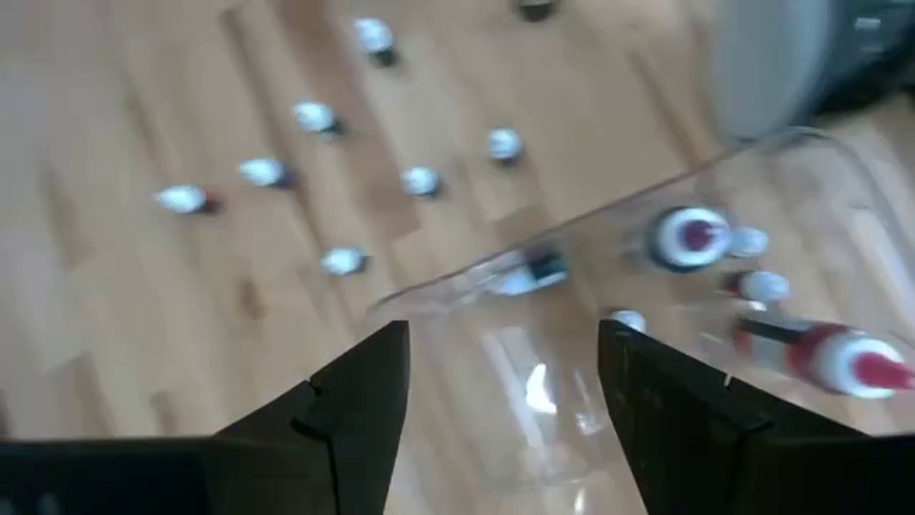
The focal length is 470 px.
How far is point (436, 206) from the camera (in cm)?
34.3
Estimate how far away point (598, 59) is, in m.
0.33
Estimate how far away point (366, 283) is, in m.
0.35
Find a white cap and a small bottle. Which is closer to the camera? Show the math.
White cap: at (182, 199), depth ≈ 33.4 cm
Small bottle: at (824, 352), depth ≈ 21.9 cm
Compare the depths: 21.9 < 33.4
Closer: small bottle
